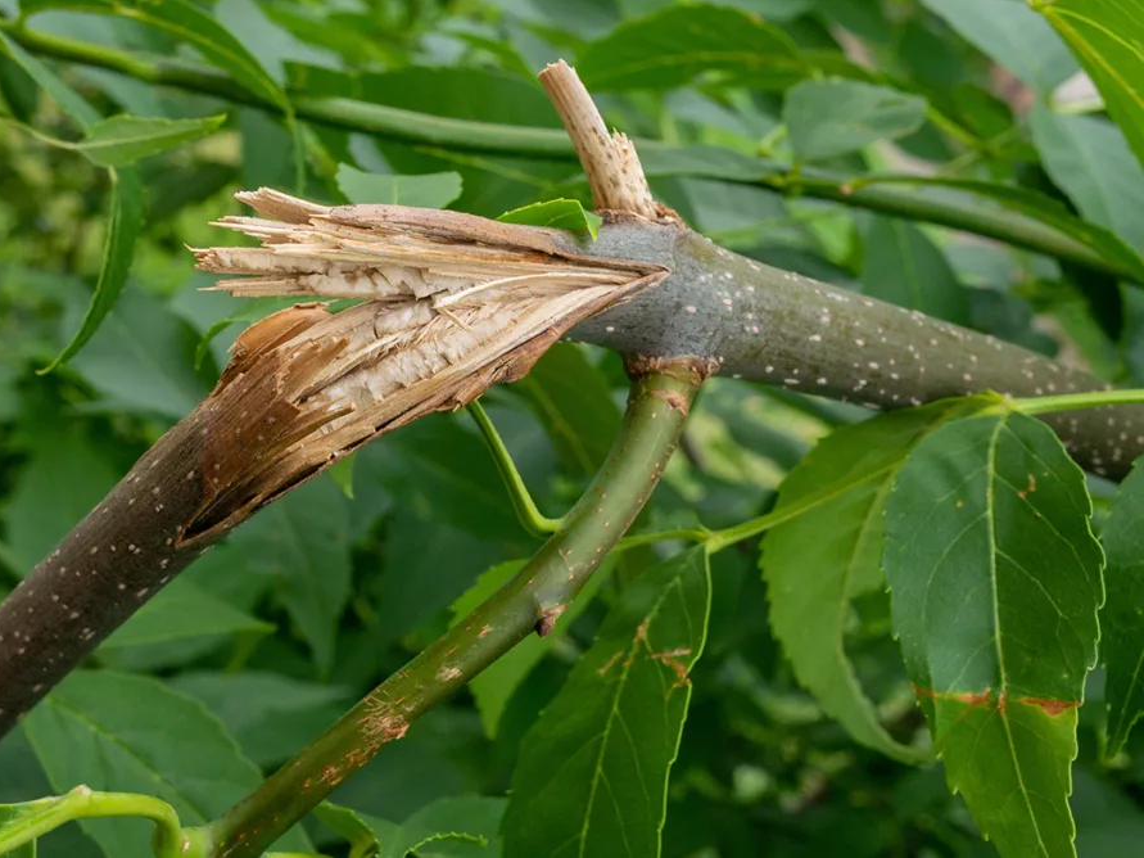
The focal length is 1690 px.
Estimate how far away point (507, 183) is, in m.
0.459
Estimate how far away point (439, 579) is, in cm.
53.0
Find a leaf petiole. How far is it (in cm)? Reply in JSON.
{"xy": [511, 478], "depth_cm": 29.6}
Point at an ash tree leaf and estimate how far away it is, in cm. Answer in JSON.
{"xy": [839, 558], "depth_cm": 36.7}
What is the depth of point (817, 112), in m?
0.427
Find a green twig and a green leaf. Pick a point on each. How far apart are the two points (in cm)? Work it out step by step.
Green twig: pixel (542, 145), depth ≈ 42.5 cm
Green leaf: pixel (998, 614), depth ≈ 31.4 cm
Offset in the image plane ≈ 13.3 cm
Depth offset = 42.5 - 31.4 = 11.1 cm
Straight-line distance = √(offset in the image plane² + depth offset²) = √(13.3² + 11.1²) = 17.3 cm
